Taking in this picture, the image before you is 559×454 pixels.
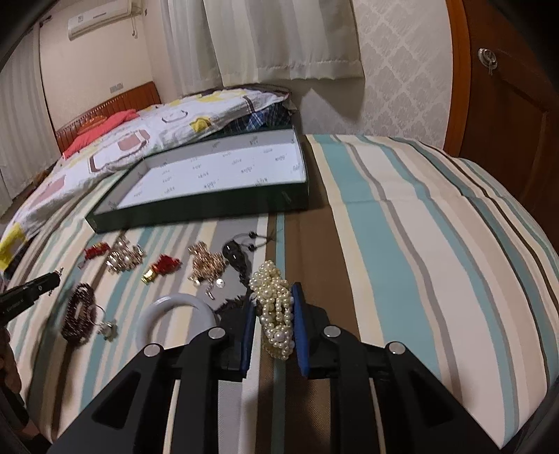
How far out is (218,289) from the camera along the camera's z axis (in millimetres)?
169

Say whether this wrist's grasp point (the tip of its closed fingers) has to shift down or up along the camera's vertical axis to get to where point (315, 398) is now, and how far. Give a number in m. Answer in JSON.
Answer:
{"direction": "down", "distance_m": 0.059}

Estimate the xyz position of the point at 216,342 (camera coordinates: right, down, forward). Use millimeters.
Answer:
(-21, 39, 71)

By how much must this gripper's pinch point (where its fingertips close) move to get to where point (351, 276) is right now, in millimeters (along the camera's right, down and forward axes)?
(62, -7, 32)

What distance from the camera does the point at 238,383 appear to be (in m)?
0.113

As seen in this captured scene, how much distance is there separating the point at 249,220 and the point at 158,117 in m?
0.949

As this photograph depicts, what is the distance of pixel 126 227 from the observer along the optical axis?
0.248m

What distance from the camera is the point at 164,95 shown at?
190.8 cm

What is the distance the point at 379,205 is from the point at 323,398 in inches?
7.92

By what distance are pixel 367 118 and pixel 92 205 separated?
0.939 metres

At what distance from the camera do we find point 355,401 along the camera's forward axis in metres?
0.044

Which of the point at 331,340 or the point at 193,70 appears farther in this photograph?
the point at 193,70

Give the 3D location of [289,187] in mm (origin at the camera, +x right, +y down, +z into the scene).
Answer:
(17, -51, 204)

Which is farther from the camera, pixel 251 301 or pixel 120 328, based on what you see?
pixel 120 328

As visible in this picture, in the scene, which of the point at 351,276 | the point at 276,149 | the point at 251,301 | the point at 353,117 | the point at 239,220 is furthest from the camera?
the point at 353,117

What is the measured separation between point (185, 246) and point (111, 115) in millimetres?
2727

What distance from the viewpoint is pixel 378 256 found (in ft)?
0.558

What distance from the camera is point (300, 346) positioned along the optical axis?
75mm

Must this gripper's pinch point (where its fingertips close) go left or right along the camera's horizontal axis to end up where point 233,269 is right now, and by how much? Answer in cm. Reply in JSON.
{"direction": "left", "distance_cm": 3.5}

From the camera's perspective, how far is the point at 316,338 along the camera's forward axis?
2.95 inches

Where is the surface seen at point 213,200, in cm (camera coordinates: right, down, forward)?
(-6.2, -4.1, 21.9)

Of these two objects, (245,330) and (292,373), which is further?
(292,373)

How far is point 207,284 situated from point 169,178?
255 mm

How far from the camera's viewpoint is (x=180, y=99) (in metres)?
1.397

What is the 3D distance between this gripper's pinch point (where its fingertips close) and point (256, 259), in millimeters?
63

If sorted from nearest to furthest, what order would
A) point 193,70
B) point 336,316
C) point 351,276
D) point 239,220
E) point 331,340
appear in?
point 331,340 < point 336,316 < point 351,276 < point 239,220 < point 193,70

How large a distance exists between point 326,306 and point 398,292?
5.9 centimetres
